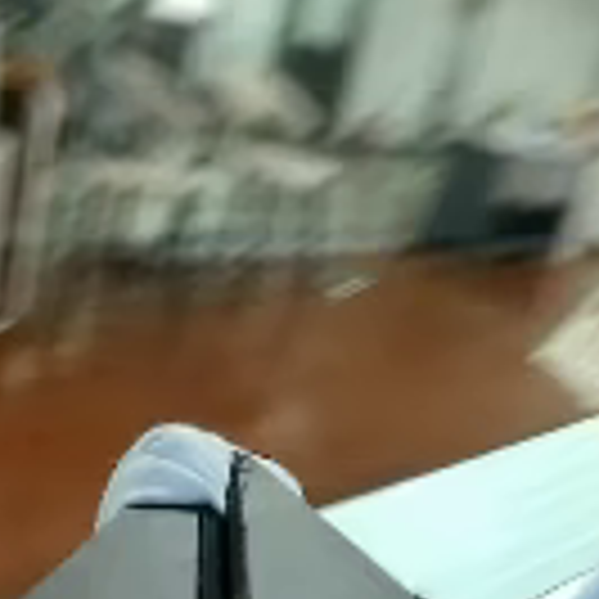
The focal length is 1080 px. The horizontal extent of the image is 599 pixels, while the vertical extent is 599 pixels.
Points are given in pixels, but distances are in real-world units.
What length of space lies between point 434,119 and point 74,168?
1.391 m

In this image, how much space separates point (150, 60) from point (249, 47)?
358 mm

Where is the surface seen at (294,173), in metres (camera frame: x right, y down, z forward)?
(-0.013, -0.350, 3.017)

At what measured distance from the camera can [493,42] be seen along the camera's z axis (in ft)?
11.372

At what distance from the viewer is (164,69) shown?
248.8 cm

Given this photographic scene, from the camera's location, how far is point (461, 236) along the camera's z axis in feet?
12.090

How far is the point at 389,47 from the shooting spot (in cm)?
312.6

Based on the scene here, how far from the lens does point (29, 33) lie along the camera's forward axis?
2.127 m

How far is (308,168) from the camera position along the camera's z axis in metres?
3.056

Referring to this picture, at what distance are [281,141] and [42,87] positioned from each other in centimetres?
87.7

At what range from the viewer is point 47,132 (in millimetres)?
2238

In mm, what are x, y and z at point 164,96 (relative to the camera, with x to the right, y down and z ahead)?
(-314, -472, 2517)

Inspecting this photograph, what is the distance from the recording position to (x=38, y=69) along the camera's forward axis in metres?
2.166

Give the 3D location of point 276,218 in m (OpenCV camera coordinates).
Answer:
(-0.063, -0.226, 3.029)

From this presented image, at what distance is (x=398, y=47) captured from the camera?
3.150 meters
